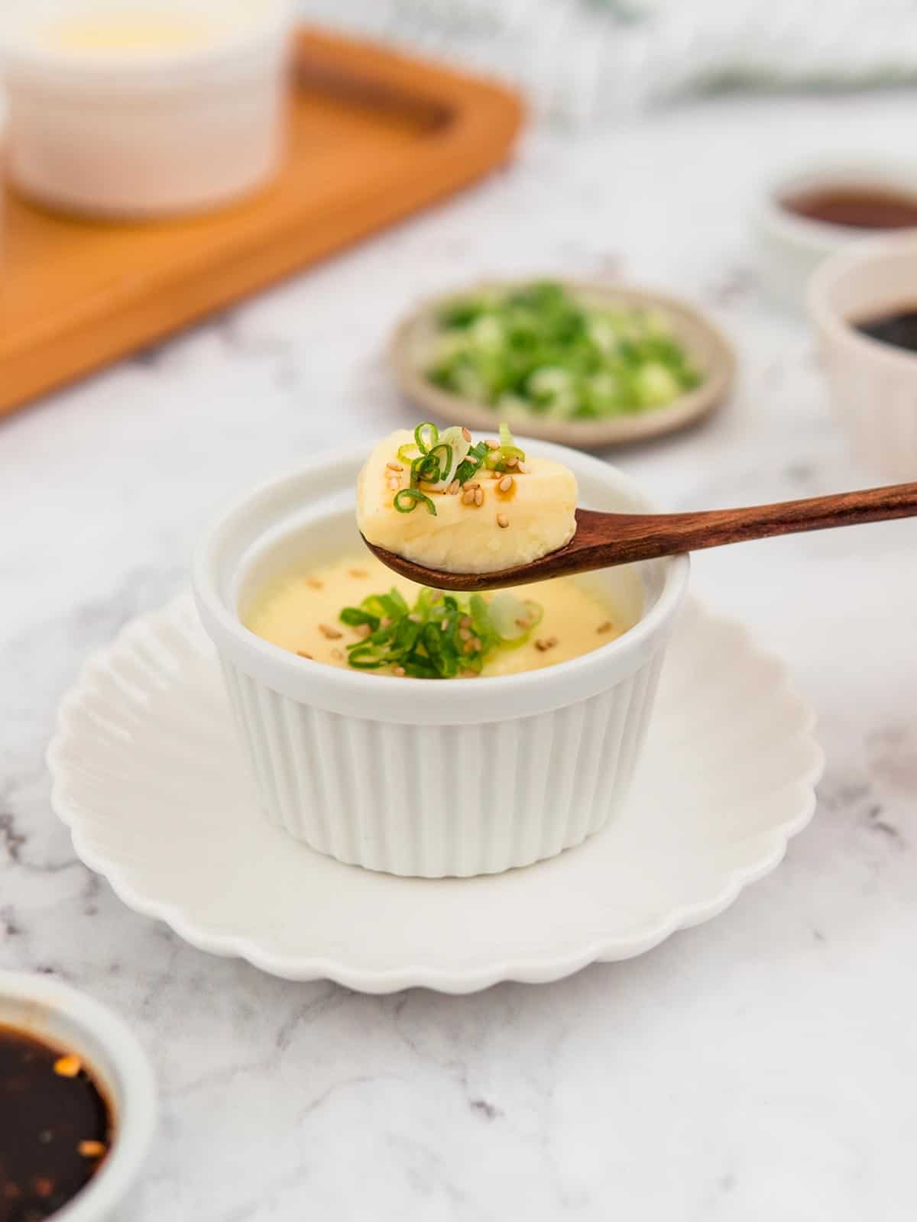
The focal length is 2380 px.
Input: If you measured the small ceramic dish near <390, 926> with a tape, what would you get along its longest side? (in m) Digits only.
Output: 0.136
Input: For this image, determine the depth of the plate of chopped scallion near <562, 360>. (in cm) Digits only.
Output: 60.8
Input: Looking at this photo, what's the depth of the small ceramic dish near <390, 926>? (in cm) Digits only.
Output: 41.7
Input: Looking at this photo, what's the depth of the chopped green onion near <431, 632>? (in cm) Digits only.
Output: 43.3
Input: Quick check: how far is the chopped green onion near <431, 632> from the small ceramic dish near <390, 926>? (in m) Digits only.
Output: 0.054
